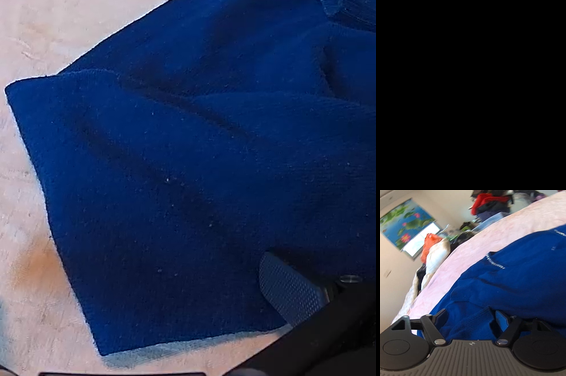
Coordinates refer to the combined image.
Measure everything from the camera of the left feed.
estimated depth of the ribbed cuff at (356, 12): 218 millimetres.
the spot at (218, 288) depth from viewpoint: 142 millimetres.
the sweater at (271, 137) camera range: 169 millimetres.
